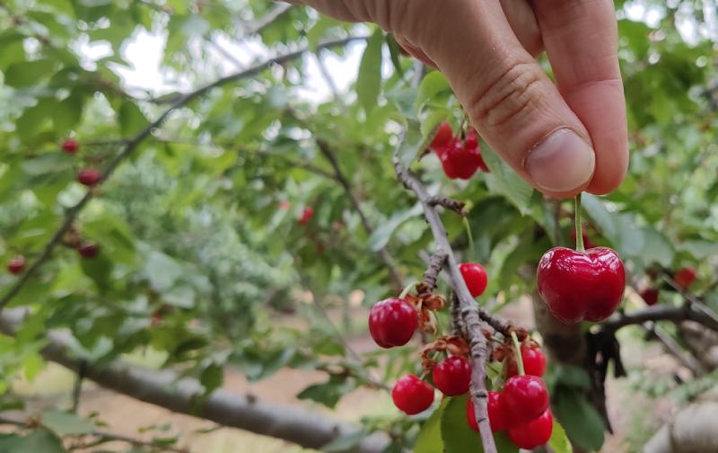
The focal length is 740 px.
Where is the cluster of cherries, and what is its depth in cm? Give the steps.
Position in the image: (458, 153)
Edges: (437, 129), (485, 172)
Span in the image = √((485 − 437)² + (172 − 129)²) = 64 px
Actual span ≈ 2.7 cm
Depth = focal length × actual span ÷ span in the image = 740 × 2.7 ÷ 64 = 31.2 cm
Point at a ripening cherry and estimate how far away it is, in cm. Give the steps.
Position in the image: (392, 322)
Edges: (374, 339), (413, 306)
Span in the image = √((413 − 374)² + (339 − 306)²) = 51 px
Actual span ≈ 1.6 cm
Depth = focal length × actual span ÷ span in the image = 740 × 1.6 ÷ 51 = 23.2 cm
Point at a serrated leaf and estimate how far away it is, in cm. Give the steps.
Position in the image: (371, 72)
Edges: (367, 114), (377, 30)
Span in the image = √((377 − 367)² + (114 − 30)²) = 85 px
Actual span ≈ 4.0 cm
Depth = focal length × actual span ÷ span in the image = 740 × 4.0 ÷ 85 = 34.8 cm
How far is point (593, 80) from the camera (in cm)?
24.6
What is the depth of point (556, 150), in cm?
21.4
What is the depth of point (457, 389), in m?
0.243
